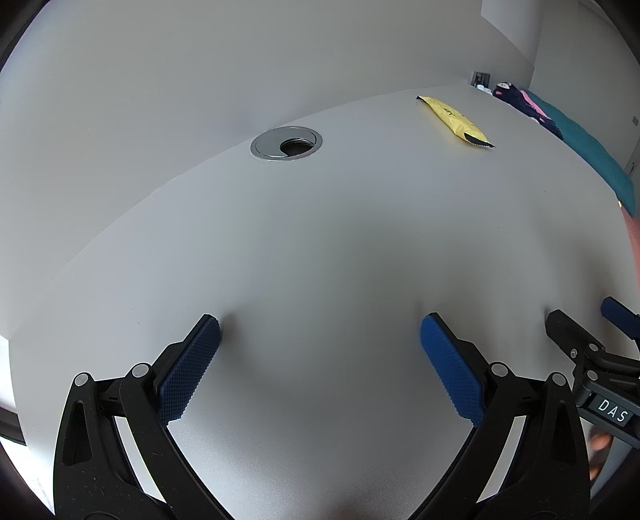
Is pixel (x=503, y=195) at less than 10 cm from the camera?
nope

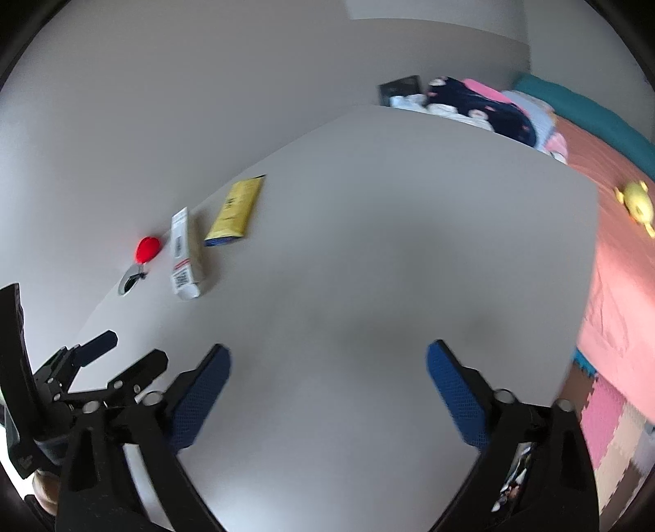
Is pixel (x=413, y=344) at less than 40 cm from the camera?
yep

